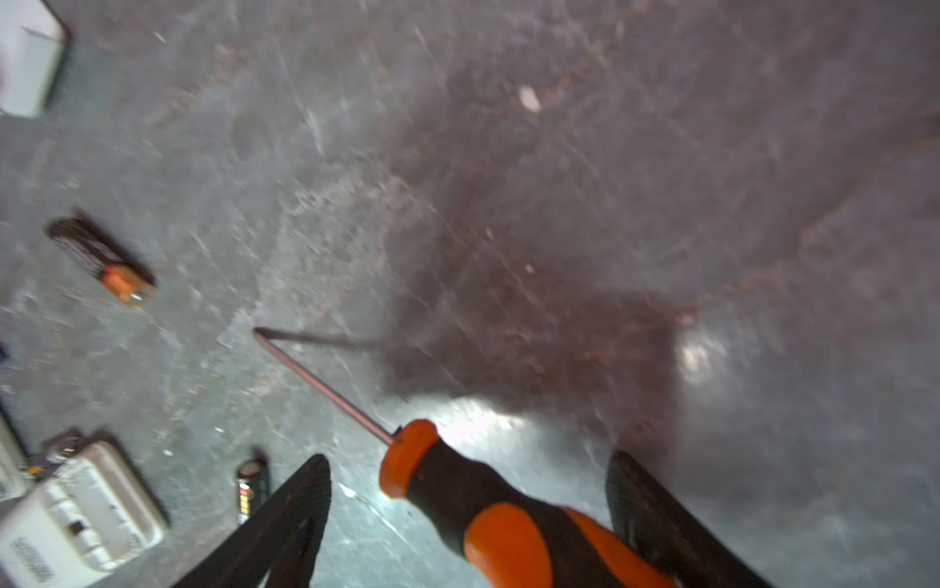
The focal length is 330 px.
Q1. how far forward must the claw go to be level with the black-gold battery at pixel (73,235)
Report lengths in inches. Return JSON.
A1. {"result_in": 2.4}

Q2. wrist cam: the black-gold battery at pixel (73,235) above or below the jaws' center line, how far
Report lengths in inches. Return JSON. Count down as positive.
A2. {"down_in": -1.8}

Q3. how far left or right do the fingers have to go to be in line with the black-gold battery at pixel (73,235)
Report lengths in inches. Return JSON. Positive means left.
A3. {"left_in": 5.9}

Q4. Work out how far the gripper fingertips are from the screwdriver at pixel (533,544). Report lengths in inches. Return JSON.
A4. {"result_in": 1.3}

